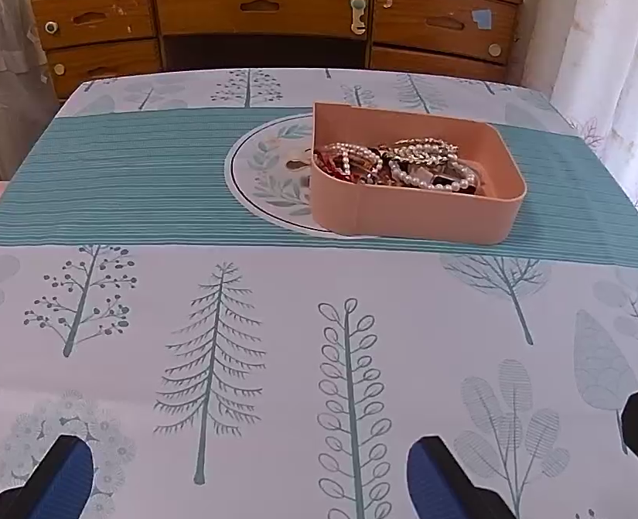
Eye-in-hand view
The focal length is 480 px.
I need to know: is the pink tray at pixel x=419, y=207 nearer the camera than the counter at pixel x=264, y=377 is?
Nope.
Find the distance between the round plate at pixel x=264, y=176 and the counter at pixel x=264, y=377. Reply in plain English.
20.7 centimetres
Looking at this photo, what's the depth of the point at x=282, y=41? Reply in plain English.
I'd estimate 104.0 centimetres.
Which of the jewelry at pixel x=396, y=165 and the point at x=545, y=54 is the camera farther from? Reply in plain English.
The point at x=545, y=54 is farther.
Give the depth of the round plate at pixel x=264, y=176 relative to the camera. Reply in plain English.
Depth: 42.5 centimetres.
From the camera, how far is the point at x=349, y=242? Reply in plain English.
Approximately 36.9 centimetres.
